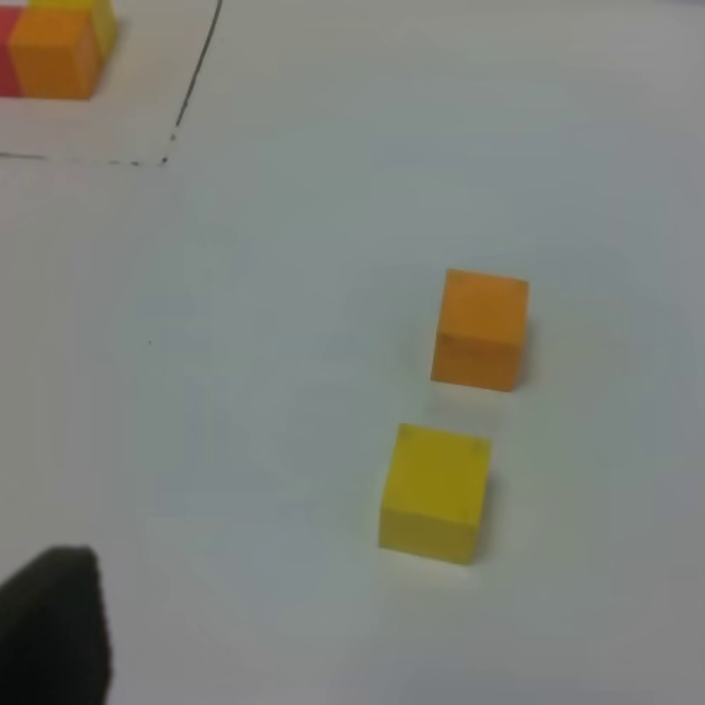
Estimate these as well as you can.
Check the distance from my fingertips to the loose orange cube at (481,328). (in metres) Answer in a sentence.

The Euclidean distance from the gripper fingertips to the loose orange cube at (481,328) is 0.303 m.

Check the distance from my fingertips to the loose yellow cube at (434,492). (in metres) Answer in a sentence.

The Euclidean distance from the gripper fingertips to the loose yellow cube at (434,492) is 0.245 m.

